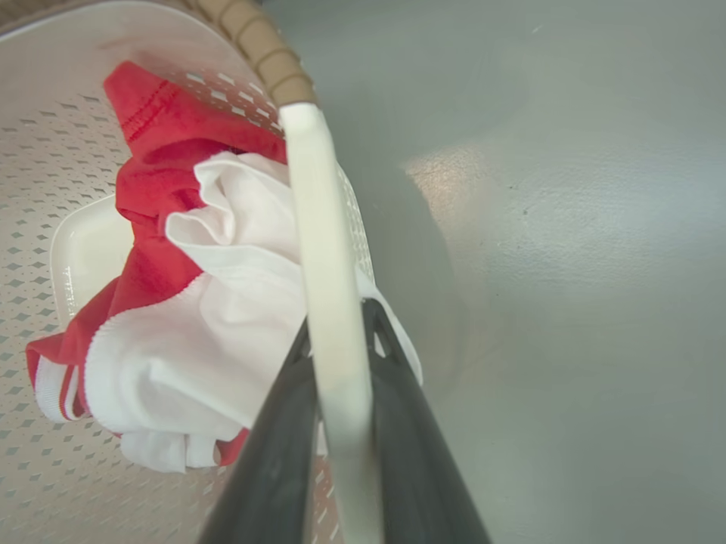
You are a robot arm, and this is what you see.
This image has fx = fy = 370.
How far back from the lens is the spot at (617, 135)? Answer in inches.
The depth is 7.6 in.
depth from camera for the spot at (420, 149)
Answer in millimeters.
That's 223 mm.
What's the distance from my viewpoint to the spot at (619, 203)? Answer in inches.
Estimated at 7.7 in.
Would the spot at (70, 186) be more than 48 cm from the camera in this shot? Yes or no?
no
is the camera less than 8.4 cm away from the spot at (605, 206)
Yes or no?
no
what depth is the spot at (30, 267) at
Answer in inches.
I'd say 9.0 in.
